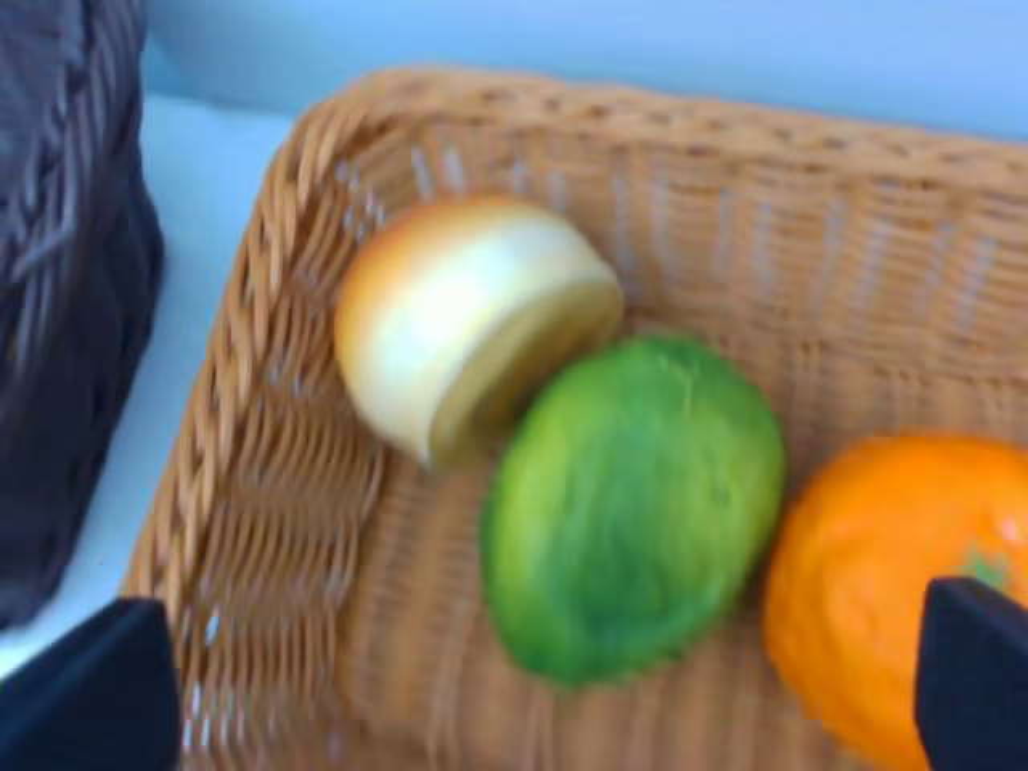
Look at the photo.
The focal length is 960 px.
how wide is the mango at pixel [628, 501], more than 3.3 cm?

yes

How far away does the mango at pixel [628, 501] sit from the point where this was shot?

about 20.8 cm

